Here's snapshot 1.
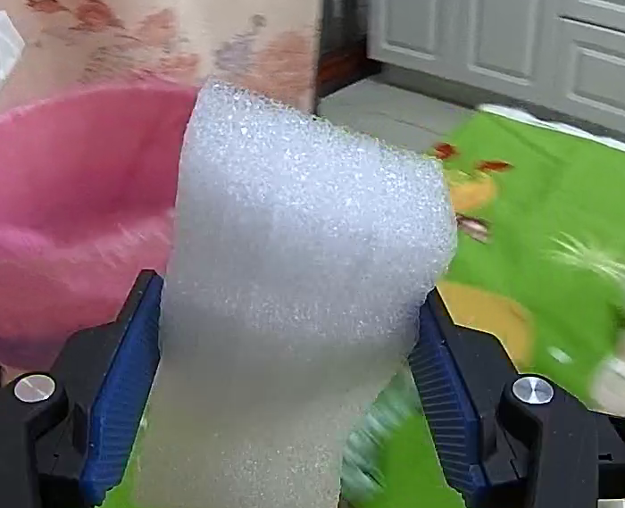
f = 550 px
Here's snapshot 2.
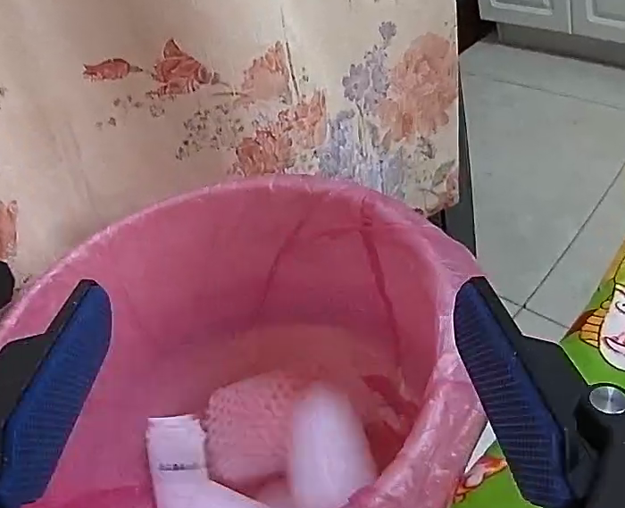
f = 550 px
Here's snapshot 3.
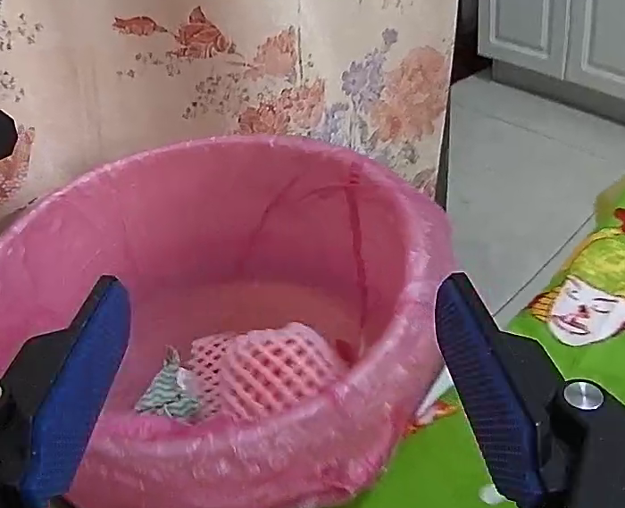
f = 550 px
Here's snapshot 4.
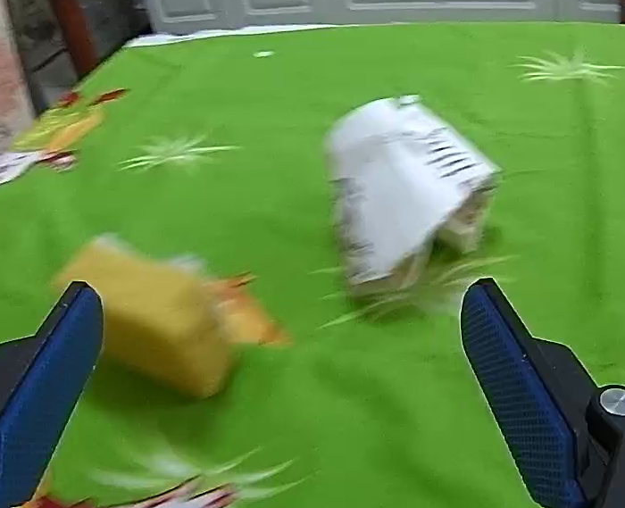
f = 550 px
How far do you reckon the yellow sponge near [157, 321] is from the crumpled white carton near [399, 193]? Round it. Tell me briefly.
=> Approximately 4 inches.
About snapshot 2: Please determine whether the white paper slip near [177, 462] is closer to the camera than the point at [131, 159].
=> Yep
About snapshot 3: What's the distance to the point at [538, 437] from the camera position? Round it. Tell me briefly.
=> About 3 inches from the camera.
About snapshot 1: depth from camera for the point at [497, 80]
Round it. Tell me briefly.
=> Approximately 70 inches.
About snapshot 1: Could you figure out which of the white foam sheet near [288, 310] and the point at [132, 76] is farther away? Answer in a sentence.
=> The point at [132, 76] is deeper.
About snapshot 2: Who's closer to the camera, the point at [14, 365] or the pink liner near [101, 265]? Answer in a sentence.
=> I'd say the point at [14, 365].
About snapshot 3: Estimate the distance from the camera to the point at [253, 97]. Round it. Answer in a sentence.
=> Its depth is about 17 inches.
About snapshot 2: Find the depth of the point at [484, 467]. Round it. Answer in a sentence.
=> I'd say 9 inches.
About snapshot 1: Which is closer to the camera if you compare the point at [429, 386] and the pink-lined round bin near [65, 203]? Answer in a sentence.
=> The point at [429, 386] sits closer.
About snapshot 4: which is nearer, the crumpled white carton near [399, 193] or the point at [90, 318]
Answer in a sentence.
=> Pretty sure it's the point at [90, 318].
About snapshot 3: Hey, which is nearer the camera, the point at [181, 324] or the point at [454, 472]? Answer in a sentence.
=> The point at [454, 472] is closer to the camera.
